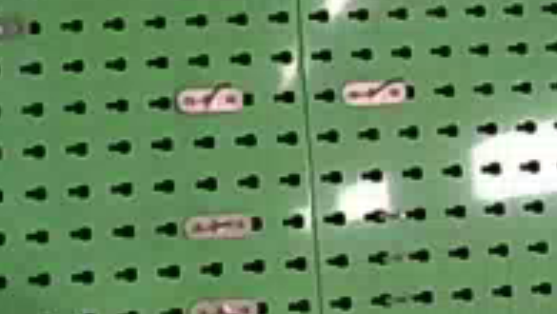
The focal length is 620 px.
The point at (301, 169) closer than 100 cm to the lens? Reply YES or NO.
YES
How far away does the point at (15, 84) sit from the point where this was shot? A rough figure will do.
70 cm
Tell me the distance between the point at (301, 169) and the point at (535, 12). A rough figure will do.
36 cm
